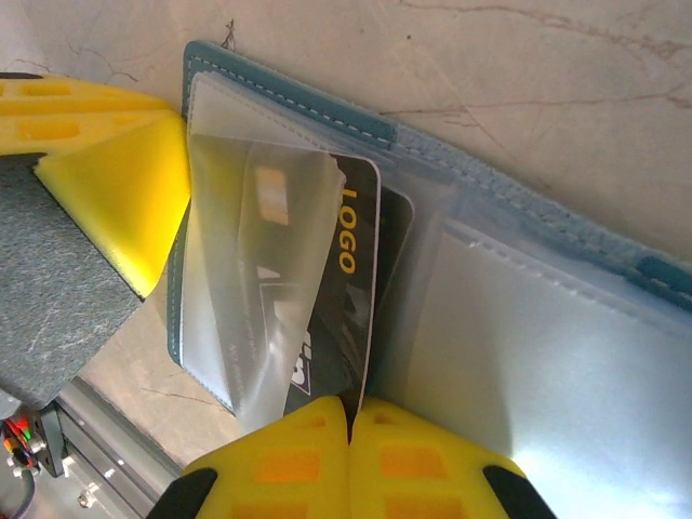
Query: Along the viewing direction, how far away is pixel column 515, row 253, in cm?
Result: Roughly 6.7 centimeters.
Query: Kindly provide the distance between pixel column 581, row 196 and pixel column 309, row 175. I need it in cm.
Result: Close to 4.4 centimeters.
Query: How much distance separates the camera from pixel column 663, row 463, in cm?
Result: It's 6.5 centimeters away.
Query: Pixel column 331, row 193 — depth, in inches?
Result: Estimated at 2.9 inches.
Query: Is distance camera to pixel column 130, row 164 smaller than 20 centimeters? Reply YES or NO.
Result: YES.
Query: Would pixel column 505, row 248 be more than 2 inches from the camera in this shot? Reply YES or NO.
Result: YES.
